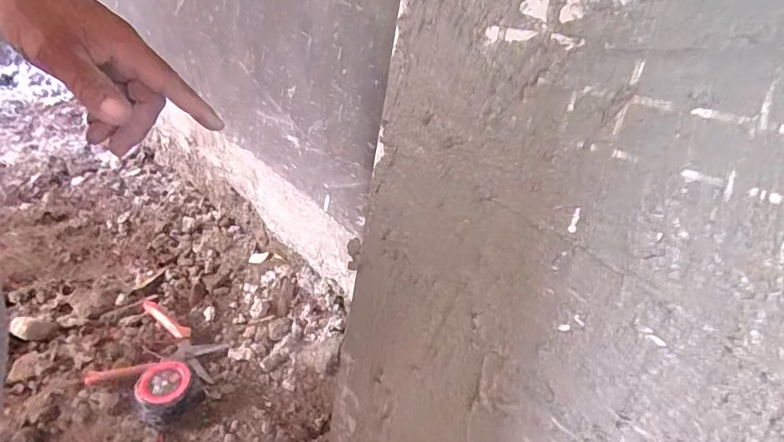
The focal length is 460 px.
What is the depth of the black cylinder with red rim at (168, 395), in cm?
56.6
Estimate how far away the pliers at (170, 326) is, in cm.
64.0
